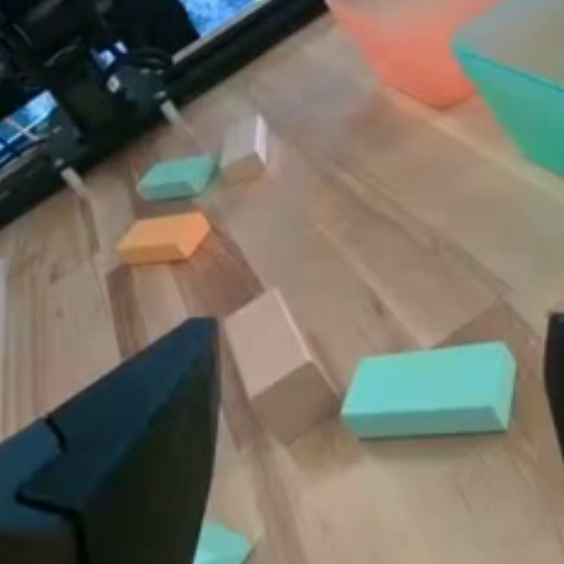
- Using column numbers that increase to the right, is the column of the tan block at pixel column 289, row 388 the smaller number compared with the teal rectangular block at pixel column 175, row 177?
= no
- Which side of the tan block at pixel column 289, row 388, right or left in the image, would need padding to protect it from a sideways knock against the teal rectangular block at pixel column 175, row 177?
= left
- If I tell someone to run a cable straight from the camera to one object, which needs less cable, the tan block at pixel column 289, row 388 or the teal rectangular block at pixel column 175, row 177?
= the tan block
